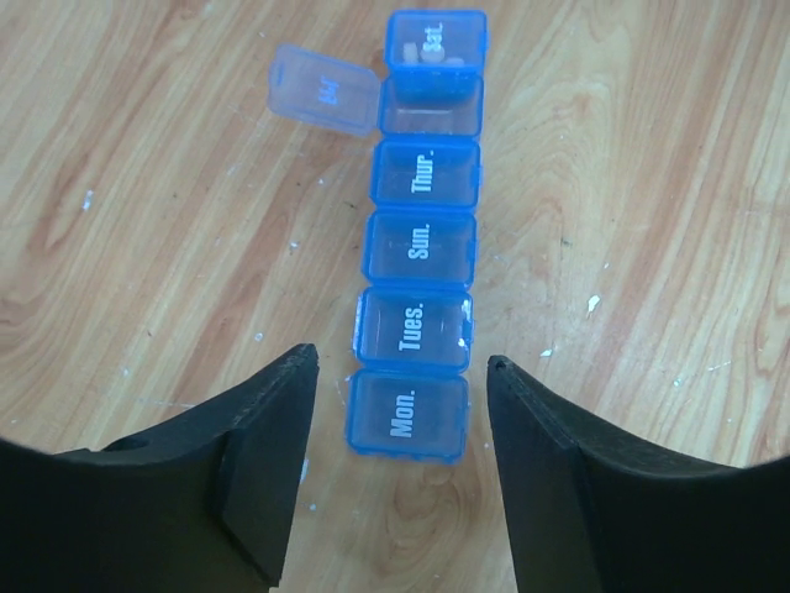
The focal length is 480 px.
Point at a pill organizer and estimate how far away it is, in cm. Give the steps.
Pixel: (410, 416)
Endpoints: (348, 411), (466, 421)
Size in the image = √((466 - 348)² + (421 - 411)²) = 118 px
True size ≈ 3.8 cm
Depth = focal length × true size / size in the image = 480 × 3.8 / 118 = 15.5 cm
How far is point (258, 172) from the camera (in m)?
0.206
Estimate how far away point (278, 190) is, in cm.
20.3
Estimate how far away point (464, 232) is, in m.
0.168
